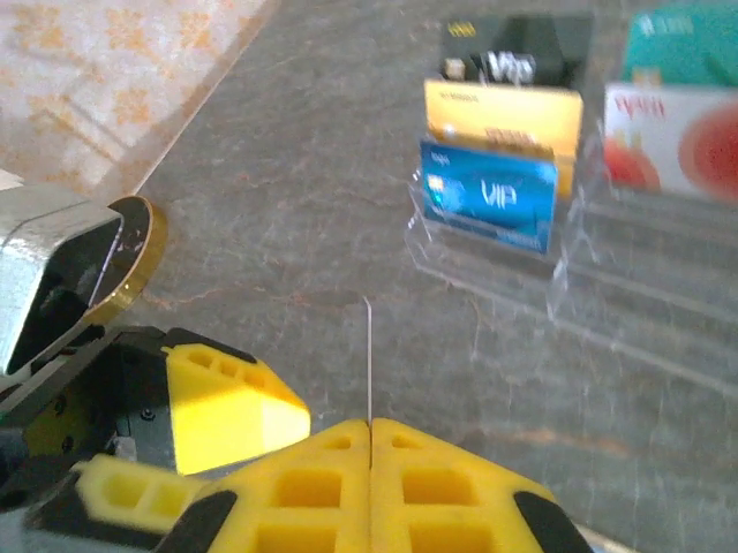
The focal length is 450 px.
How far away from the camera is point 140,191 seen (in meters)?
0.552

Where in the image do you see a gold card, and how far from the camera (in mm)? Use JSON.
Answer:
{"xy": [501, 116], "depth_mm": 237}

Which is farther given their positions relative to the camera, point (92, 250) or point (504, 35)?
point (504, 35)

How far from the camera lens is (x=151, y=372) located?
6.84 inches

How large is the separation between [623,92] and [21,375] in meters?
0.257

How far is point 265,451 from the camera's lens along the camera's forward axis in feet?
0.605

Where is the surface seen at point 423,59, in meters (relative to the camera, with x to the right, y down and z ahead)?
(0.047, -0.200, 0.421)

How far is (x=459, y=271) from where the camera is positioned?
0.300m

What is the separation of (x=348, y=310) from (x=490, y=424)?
0.127m

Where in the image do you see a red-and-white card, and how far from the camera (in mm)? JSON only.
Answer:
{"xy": [676, 144], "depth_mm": 195}

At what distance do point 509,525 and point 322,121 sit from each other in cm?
43.7

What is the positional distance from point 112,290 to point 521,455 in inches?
15.82

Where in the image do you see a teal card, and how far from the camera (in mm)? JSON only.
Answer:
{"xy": [679, 40], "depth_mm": 176}

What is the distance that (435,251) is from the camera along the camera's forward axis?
1.035 feet

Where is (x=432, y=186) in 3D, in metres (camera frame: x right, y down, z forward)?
(0.037, -0.054, 0.281)

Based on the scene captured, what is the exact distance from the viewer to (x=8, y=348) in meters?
0.119

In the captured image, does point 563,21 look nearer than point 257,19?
Yes

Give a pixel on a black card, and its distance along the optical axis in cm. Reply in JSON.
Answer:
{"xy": [520, 51], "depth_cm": 23.0}

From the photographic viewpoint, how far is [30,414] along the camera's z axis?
12.8 cm

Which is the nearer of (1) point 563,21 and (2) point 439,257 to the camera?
(1) point 563,21

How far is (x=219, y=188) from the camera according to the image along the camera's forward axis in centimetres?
47.5
